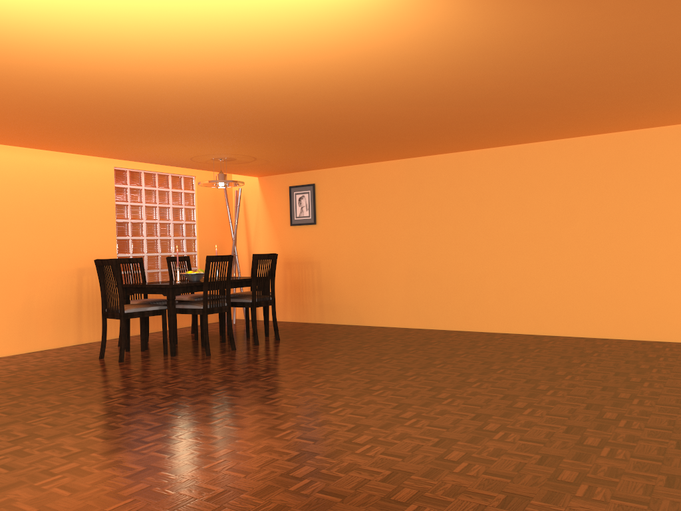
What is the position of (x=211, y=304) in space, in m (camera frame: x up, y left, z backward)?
(-0.40, 1.05, -4.81)

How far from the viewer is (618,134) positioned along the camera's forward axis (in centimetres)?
487

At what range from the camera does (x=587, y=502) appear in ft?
6.03

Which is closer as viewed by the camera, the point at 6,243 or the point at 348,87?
the point at 348,87

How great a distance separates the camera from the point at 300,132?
446 cm

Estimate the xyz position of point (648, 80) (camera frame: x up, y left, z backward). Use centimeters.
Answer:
(99, -174, -334)

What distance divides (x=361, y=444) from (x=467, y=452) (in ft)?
1.43

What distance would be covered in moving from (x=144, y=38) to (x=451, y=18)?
1.26 meters

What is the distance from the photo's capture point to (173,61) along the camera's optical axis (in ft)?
9.03

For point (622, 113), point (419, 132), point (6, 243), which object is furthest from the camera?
point (6, 243)

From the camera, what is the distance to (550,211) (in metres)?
5.18

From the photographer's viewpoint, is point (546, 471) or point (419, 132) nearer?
point (546, 471)

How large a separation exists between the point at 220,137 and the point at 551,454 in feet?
11.0

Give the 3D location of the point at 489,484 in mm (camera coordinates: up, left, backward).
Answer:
(-777, -508, -2007)

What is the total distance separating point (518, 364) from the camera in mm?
4003

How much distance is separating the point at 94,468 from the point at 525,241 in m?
4.12

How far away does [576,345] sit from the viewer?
4661 millimetres

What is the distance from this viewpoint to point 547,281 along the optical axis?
205 inches

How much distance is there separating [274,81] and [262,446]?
1842 millimetres

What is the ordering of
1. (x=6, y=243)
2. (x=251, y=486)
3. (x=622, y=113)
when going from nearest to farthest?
(x=251, y=486) < (x=622, y=113) < (x=6, y=243)

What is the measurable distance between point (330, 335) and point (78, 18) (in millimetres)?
3922

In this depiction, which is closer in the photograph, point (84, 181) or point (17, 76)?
point (17, 76)

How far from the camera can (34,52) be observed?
258 centimetres
